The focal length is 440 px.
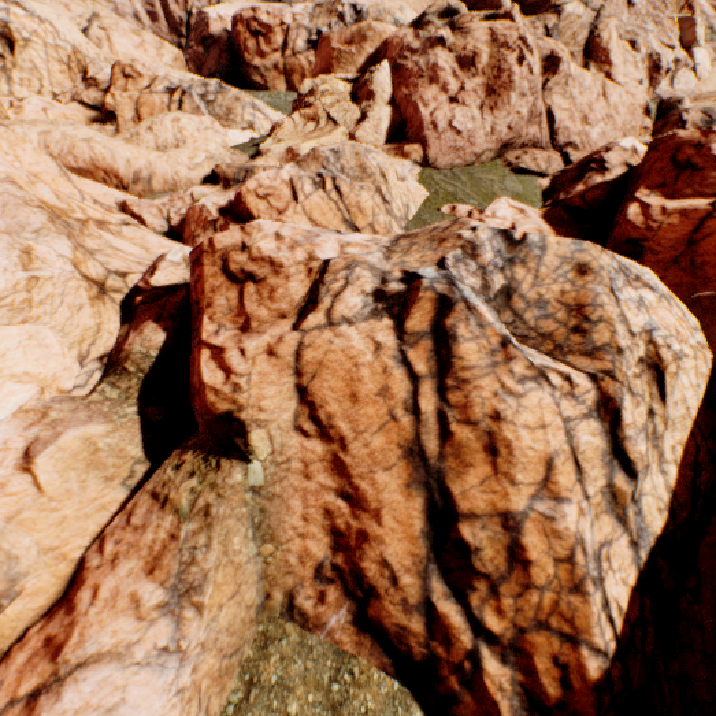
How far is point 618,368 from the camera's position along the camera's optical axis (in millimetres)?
8183

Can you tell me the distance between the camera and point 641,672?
7.60 metres

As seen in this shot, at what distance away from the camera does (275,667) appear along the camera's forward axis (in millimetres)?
7657

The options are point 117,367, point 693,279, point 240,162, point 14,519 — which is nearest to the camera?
point 14,519

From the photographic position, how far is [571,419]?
7943mm

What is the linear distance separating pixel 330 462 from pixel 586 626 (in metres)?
4.79

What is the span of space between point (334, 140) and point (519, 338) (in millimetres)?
14448

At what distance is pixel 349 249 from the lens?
987 cm

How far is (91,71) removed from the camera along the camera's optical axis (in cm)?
4231

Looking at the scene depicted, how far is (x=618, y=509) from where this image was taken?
803 cm

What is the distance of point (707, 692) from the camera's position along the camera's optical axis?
8530 mm

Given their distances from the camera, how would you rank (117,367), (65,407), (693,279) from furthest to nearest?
1. (693,279)
2. (117,367)
3. (65,407)

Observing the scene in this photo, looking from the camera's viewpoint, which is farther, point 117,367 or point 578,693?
point 117,367

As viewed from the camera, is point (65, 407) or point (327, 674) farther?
point (65, 407)

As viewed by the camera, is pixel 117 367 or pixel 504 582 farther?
pixel 117 367

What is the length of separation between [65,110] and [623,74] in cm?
3916

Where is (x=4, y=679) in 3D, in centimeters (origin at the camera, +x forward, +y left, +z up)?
(649, 523, -474)

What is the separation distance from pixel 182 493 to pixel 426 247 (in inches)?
274

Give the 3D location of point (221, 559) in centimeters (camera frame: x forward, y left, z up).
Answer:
(749, 233, -339)

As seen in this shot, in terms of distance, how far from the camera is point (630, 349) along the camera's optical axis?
846cm

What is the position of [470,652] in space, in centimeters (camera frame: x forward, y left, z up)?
(753, -184, -486)

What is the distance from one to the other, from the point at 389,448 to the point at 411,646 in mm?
3399

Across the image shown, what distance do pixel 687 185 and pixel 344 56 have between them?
16993mm
